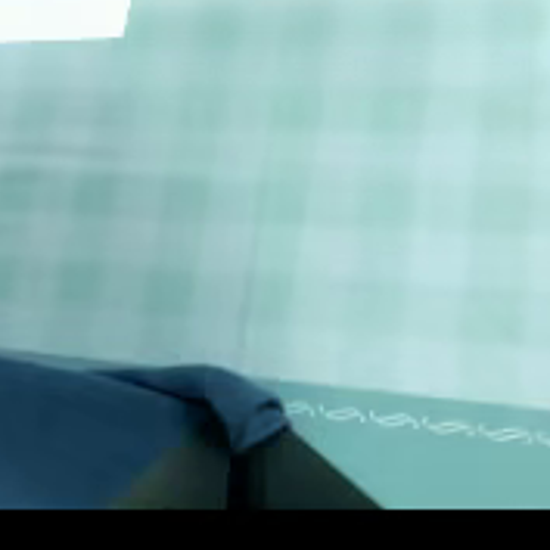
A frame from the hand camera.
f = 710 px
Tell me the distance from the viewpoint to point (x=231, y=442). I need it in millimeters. The camera is 172 mm from point (x=231, y=442).
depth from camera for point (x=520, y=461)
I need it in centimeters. Close to 47.2 cm.
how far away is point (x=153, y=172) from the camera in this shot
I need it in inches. That's 23.0 in.
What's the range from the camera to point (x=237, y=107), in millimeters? 584 mm.
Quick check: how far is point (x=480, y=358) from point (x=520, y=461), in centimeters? 7.1 cm
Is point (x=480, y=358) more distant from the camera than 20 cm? Yes.
